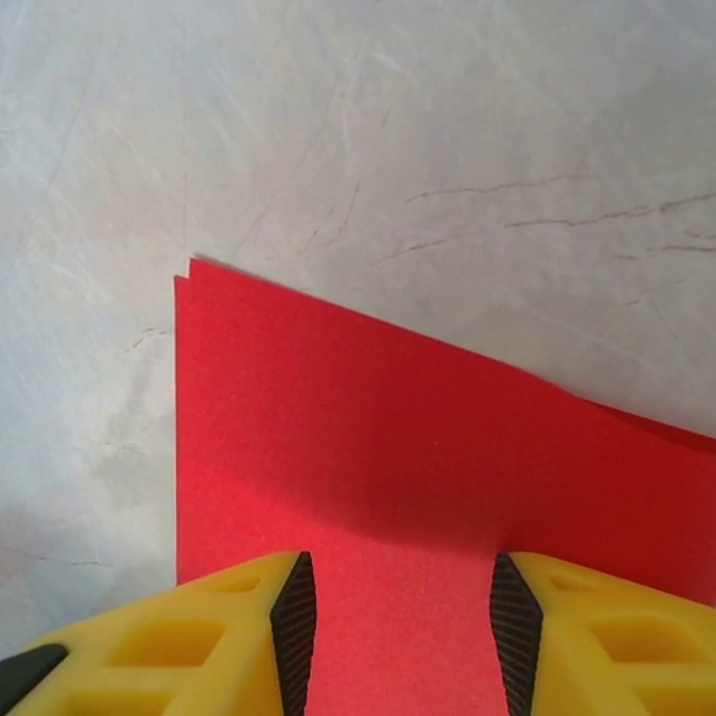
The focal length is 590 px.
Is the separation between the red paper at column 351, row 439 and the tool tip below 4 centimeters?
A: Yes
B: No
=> A: Yes
